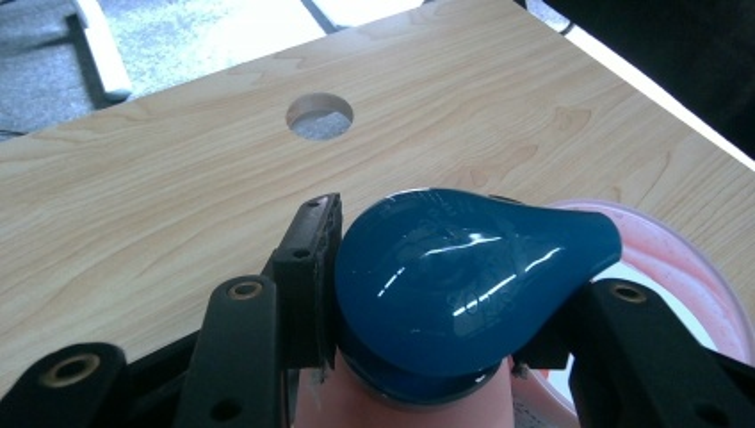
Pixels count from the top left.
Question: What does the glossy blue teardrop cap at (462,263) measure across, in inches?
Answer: A grasp on the glossy blue teardrop cap at (462,263) requires a jaw opening of about 1.8 inches.

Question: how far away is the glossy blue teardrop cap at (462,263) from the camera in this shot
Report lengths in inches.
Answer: The z-distance from the camera to the glossy blue teardrop cap at (462,263) is 2.9 inches.

